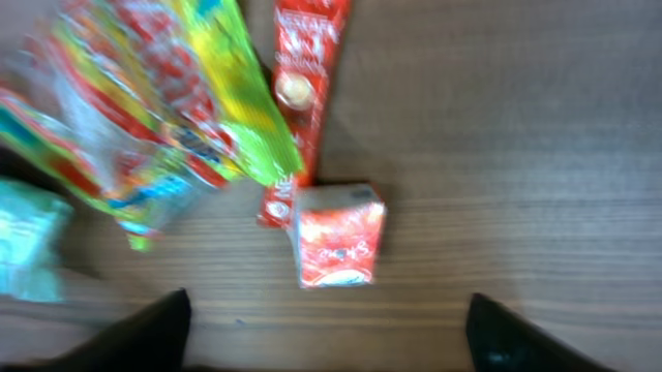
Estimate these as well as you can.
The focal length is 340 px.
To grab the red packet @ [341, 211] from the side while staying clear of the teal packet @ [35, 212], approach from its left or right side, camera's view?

Right

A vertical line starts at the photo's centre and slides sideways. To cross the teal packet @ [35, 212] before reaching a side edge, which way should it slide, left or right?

Left

